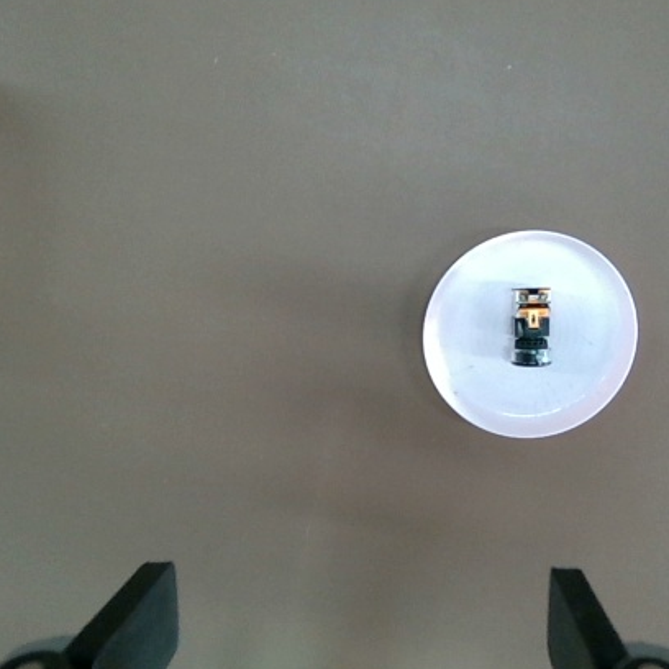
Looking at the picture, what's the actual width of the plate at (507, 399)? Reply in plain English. The width across the plate at (507, 399) works out to 18.7 centimetres.
